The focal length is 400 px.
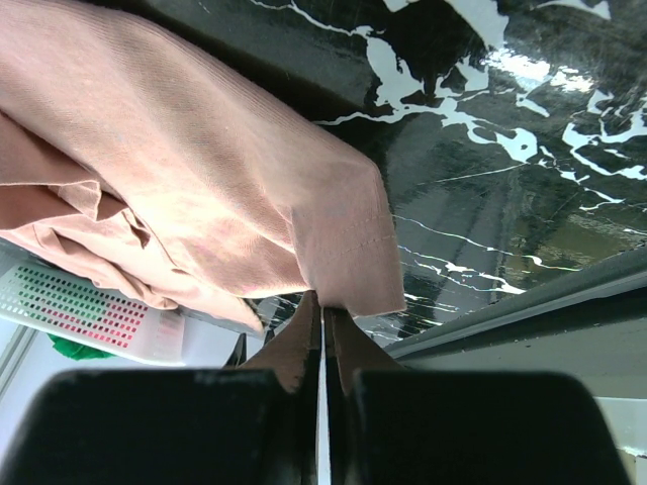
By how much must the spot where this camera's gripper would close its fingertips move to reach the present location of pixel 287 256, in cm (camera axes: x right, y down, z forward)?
(-1.8, -1.5, 5.1)

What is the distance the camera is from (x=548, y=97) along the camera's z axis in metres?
0.080

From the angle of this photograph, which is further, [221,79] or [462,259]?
[462,259]

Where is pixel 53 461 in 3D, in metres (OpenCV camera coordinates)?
(-0.021, 0.016, 0.030)

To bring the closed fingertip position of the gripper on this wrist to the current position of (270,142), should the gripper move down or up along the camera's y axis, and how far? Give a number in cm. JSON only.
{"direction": "up", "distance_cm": 4.9}

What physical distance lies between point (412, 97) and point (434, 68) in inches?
0.40

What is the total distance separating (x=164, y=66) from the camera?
9.8 cm

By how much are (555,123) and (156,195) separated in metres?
0.163

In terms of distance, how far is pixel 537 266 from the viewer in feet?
0.496

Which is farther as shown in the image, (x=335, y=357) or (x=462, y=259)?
(x=462, y=259)

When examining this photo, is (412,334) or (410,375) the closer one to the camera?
(410,375)

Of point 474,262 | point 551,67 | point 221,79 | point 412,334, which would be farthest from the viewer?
point 412,334

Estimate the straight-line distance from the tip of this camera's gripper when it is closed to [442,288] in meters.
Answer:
0.085

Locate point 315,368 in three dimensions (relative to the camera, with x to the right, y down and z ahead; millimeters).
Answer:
(-2, 25, 81)

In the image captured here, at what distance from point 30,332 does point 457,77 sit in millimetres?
1069

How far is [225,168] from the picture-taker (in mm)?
137

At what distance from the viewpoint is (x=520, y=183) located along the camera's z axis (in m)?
0.108

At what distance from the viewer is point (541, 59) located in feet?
0.239

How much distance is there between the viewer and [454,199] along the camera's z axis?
125 mm

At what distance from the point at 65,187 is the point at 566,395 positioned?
0.192 metres

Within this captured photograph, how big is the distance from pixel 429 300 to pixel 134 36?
195mm

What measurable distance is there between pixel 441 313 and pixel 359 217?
0.151m

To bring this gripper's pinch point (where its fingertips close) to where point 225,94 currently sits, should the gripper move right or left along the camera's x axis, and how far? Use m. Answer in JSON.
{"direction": "left", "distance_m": 0.024}

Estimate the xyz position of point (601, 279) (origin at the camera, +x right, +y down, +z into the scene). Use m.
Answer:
(0.128, 0.015, 0.183)

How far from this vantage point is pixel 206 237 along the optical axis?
0.713ft

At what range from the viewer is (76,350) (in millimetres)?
753

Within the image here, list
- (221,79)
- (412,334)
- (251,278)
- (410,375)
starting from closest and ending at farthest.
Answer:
(410,375) < (221,79) < (251,278) < (412,334)
